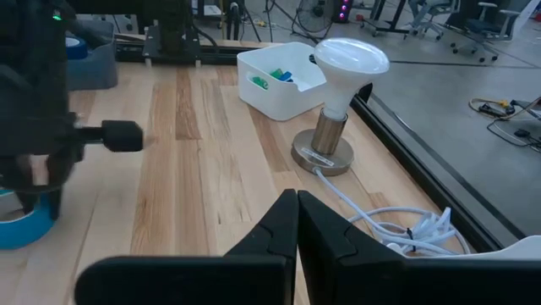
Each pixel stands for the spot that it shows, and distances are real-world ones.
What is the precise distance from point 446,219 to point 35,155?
0.418m

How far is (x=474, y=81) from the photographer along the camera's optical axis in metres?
3.404

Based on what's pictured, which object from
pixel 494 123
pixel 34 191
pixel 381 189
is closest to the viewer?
pixel 34 191

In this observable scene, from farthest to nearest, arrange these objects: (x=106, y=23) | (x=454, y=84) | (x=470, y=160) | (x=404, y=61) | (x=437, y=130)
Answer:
(x=404, y=61), (x=454, y=84), (x=437, y=130), (x=470, y=160), (x=106, y=23)

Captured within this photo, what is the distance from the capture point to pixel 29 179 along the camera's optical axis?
0.792 feet

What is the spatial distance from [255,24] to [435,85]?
2.276 meters

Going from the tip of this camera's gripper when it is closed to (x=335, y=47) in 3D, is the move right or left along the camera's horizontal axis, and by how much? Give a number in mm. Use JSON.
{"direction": "right", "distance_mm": 68}

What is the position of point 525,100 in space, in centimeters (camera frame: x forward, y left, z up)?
(309.5, -288.4, 60.8)

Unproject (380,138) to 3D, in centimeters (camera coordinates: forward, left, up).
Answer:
(50.2, -20.1, 2.8)

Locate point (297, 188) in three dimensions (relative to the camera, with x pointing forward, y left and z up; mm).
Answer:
(382, -37, -48)

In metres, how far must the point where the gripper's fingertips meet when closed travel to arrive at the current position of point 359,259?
0.055

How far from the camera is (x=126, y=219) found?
1.003 ft

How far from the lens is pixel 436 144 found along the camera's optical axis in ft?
7.177

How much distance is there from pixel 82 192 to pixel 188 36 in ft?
1.497

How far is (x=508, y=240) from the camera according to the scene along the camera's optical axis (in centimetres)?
152.5

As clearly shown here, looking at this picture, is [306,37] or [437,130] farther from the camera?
[306,37]

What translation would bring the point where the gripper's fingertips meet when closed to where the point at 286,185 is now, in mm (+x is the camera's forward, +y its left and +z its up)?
(272, -11, -25)

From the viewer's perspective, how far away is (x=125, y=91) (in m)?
0.507

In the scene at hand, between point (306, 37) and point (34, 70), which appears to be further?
point (306, 37)

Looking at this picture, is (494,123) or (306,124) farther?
(494,123)

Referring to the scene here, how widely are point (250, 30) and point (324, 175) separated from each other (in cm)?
336.6

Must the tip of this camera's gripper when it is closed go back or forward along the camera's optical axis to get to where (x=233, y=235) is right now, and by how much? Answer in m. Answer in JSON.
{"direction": "forward", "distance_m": 0.202}

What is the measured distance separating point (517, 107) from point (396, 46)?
179.5 centimetres

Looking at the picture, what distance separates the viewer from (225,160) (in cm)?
40.4

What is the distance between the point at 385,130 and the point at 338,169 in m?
0.157

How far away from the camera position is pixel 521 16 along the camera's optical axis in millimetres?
4052

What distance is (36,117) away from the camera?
0.215 meters
